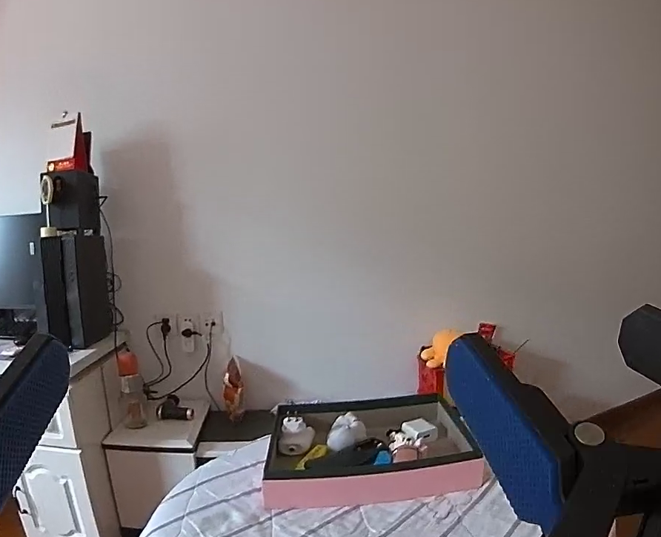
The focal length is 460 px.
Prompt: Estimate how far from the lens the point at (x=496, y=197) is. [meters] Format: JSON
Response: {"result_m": 1.77}

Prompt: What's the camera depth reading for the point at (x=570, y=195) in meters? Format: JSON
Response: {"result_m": 1.82}

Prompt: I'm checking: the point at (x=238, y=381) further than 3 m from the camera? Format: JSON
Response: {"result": false}

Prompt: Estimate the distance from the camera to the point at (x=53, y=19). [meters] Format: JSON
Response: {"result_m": 1.50}

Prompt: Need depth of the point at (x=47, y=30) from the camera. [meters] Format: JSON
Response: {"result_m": 1.50}

